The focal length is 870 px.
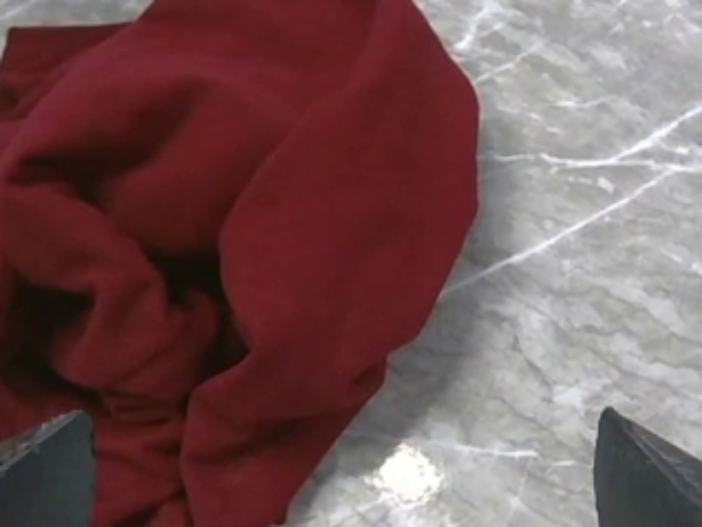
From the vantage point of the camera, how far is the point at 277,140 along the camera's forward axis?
343 millimetres

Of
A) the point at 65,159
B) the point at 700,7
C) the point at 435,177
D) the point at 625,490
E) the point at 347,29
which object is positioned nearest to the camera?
the point at 625,490

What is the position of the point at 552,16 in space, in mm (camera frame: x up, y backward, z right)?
(127, -456, 105)

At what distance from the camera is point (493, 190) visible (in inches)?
16.20

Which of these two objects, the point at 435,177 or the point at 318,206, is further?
the point at 435,177

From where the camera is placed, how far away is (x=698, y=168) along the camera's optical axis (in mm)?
401

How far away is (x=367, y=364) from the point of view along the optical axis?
1.065 feet

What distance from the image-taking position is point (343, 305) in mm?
321

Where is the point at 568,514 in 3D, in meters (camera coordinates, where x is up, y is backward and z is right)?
(-0.099, -0.334, 0.086)

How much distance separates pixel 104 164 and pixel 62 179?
0.018 meters

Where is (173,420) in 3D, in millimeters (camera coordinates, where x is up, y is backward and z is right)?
(-63, -345, -71)

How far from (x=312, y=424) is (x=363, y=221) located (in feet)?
0.278

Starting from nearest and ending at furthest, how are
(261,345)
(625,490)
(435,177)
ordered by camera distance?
(625,490) < (261,345) < (435,177)

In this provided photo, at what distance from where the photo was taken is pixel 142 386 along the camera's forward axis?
0.333 metres

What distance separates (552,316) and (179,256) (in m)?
0.160

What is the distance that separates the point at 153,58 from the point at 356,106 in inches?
3.62

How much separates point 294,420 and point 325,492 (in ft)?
0.120

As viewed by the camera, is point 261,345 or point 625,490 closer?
point 625,490

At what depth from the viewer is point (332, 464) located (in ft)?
1.177

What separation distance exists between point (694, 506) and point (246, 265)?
0.773ft

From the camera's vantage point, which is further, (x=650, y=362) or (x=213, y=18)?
(x=213, y=18)

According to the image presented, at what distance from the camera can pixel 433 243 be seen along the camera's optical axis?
346mm

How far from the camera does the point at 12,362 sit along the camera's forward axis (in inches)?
14.71
